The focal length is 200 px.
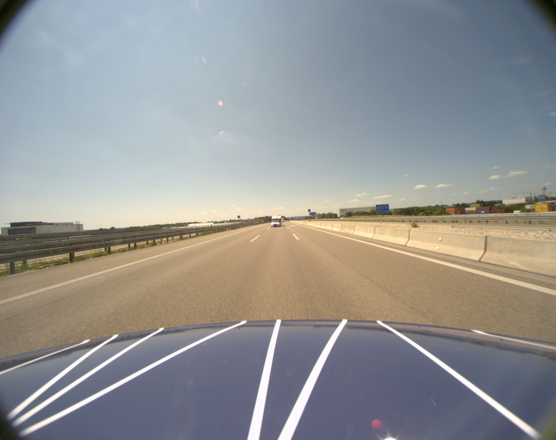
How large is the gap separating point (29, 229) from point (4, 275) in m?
111

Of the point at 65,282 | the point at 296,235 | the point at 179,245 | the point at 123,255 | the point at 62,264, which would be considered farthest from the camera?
the point at 296,235

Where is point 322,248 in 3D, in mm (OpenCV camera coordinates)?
(2388, 1422, 10792)

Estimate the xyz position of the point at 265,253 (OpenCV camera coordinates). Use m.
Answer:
(-0.69, 1.55, 9.55)

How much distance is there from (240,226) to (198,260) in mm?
36573

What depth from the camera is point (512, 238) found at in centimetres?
633

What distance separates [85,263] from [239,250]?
6923mm

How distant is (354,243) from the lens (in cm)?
1187

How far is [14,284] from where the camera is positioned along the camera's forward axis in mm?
6028

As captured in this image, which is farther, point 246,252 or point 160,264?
point 246,252

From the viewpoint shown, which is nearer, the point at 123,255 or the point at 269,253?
the point at 269,253

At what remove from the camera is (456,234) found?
814 cm

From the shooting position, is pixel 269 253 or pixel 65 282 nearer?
pixel 65 282

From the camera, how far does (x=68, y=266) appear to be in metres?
8.55

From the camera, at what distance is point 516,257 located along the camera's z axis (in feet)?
16.7

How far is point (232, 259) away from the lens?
851cm

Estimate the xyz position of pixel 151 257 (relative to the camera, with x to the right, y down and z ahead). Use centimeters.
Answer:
(-642, 178, 986)

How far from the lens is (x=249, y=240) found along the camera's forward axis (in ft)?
52.1

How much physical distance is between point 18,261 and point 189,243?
894cm

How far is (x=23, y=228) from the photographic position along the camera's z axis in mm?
76097

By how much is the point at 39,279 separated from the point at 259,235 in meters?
16.1

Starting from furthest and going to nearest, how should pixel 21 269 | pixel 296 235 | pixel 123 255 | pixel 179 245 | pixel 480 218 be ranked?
pixel 480 218
pixel 296 235
pixel 179 245
pixel 123 255
pixel 21 269

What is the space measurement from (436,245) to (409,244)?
1595mm
